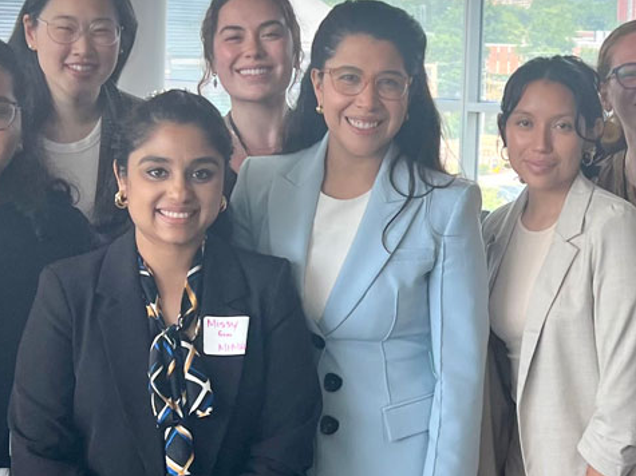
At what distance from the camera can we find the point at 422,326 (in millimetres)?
2429

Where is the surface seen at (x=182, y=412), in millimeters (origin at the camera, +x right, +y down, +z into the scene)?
(-235, 305, 2278)

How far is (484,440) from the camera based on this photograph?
2.56 meters

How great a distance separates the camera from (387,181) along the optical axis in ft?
8.12

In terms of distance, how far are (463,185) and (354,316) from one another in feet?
1.13

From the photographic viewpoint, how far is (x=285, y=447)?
229 centimetres

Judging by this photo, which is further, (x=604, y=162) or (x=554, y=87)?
(x=604, y=162)

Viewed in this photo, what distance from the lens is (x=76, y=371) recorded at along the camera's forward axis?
2.30m

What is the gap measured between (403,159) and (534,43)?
22.6ft

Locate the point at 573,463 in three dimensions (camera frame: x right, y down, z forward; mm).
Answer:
(494, 437, 2454)

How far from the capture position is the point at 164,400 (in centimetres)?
227

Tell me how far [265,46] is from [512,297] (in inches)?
39.5

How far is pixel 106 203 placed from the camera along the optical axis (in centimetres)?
264

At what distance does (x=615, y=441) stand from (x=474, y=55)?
719 centimetres

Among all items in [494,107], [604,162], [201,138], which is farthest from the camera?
[494,107]

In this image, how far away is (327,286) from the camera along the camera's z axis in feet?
7.98

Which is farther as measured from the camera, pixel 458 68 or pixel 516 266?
pixel 458 68

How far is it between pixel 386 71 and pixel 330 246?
349 mm

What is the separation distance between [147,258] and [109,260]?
68mm

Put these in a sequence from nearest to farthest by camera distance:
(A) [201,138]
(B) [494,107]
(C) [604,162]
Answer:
(A) [201,138]
(C) [604,162]
(B) [494,107]

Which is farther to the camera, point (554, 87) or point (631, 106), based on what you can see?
point (631, 106)

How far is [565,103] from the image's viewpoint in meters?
2.50

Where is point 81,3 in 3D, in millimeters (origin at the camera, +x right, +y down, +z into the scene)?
(-496, -495, 2805)
